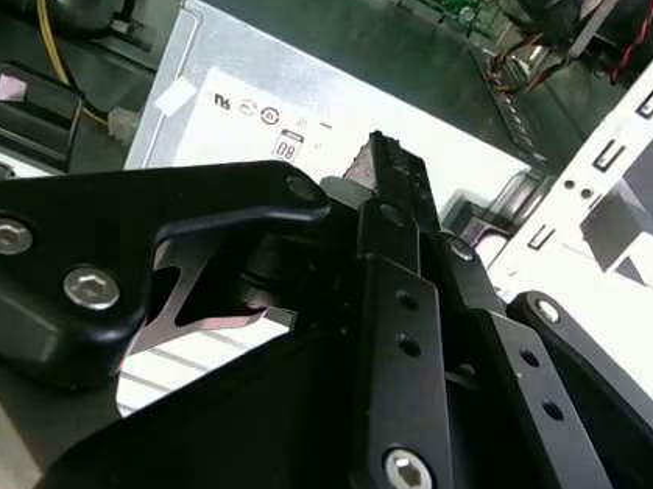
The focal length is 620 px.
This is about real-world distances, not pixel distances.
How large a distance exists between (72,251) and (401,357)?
4.5cm

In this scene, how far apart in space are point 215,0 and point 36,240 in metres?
0.146

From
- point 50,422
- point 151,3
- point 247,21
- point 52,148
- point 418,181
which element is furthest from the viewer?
point 151,3

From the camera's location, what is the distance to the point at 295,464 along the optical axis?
0.071 metres

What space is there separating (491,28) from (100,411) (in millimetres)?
311

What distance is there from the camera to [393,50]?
255 mm

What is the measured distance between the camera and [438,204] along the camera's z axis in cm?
23.1

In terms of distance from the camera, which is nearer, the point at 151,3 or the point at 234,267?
the point at 234,267

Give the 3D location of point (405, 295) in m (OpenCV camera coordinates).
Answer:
(0.013, 0.008, 0.097)

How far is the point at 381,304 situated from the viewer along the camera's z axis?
0.092m

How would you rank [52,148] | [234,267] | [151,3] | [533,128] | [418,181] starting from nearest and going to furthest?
1. [234,267]
2. [418,181]
3. [52,148]
4. [533,128]
5. [151,3]

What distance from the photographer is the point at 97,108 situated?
30.9cm

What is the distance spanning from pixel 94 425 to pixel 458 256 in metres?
0.079

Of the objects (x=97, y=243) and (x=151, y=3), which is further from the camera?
(x=151, y=3)

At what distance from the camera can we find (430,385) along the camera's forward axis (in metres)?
0.081

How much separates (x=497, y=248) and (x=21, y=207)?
0.178m

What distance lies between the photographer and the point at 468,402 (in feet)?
0.303

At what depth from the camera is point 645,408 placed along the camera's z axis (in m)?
0.100

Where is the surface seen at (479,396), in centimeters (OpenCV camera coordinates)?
(2.3, 2.3, 9.4)

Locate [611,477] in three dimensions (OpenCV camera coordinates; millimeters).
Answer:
(46, 37, 98)

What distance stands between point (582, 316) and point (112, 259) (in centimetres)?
43.8

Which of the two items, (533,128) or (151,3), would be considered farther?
(151,3)

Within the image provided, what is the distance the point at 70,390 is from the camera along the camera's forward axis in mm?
76
